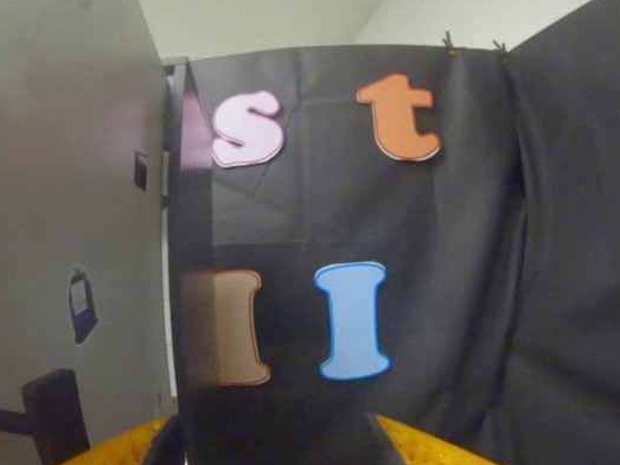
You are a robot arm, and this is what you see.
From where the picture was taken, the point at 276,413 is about 85 centimetres away.
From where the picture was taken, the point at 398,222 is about 91 centimetres away.
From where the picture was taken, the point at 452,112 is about 92 centimetres away.
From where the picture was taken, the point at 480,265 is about 85 centimetres away.
